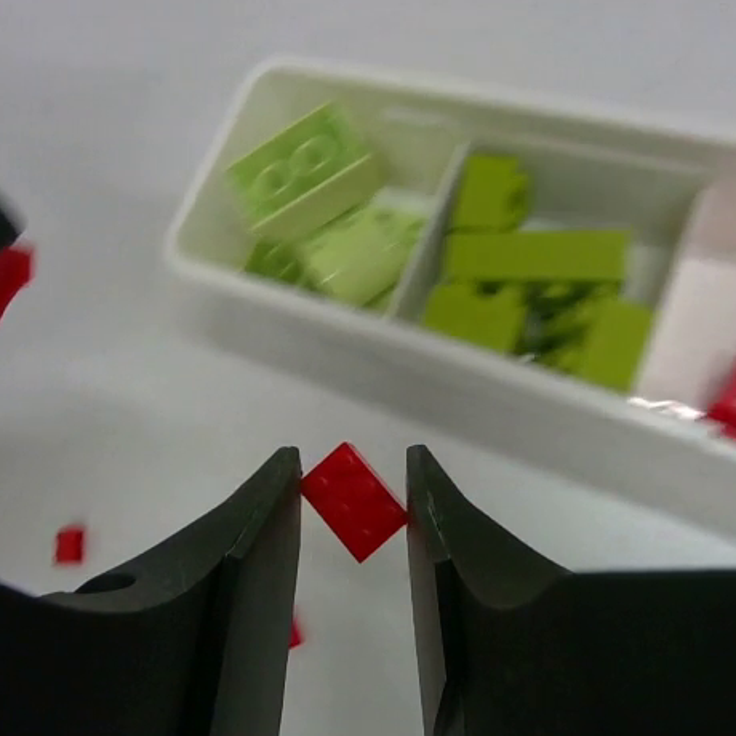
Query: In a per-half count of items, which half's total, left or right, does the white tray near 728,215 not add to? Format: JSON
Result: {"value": "left"}
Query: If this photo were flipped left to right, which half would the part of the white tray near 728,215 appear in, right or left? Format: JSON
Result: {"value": "left"}
